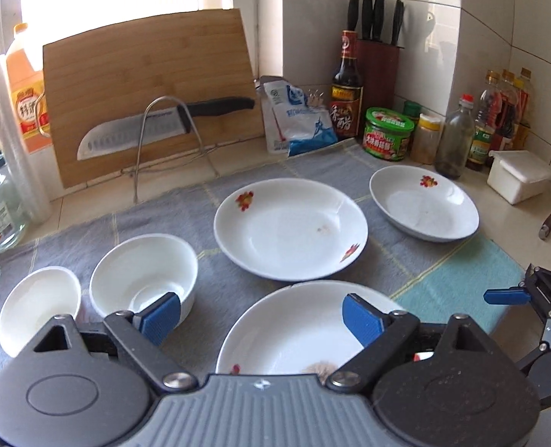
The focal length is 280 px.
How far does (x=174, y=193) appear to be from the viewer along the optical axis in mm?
415

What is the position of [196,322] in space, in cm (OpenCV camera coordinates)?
(-7.5, 9.4, 25.2)

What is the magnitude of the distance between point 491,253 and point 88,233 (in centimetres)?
58.1

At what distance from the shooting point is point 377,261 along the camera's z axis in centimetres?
31.2

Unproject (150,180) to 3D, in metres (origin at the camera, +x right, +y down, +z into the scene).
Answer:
(-0.211, -0.075, 0.448)

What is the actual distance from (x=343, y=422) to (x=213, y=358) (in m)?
0.21

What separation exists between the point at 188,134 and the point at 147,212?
13.6 centimetres

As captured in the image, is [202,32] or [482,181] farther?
[482,181]

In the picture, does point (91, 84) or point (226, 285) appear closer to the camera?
point (226, 285)

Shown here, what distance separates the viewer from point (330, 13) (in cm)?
48.5

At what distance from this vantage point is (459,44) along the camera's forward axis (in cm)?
38.2

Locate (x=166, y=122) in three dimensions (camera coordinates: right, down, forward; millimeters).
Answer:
(-163, -154, 389)

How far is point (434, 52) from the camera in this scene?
0.44 meters

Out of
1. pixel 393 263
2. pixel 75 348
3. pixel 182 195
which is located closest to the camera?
pixel 75 348

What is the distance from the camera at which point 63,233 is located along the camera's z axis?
341 millimetres

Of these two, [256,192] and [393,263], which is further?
[256,192]

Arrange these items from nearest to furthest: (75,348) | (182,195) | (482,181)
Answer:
(75,348) < (182,195) < (482,181)

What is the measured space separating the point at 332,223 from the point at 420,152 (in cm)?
31.8

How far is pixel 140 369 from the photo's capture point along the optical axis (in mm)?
62

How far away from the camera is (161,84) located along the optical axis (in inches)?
14.88

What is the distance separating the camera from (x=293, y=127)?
0.51 metres

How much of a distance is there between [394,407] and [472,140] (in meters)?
0.55

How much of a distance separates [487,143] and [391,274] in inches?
17.43
